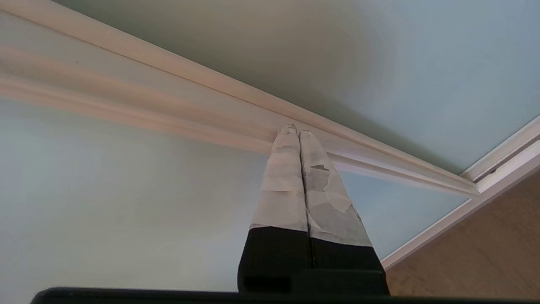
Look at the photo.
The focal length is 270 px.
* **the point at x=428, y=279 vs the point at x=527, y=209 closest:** The point at x=527, y=209.
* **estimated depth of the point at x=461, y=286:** 556 millimetres.
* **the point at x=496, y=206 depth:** 542 millimetres.
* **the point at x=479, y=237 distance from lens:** 551 millimetres.
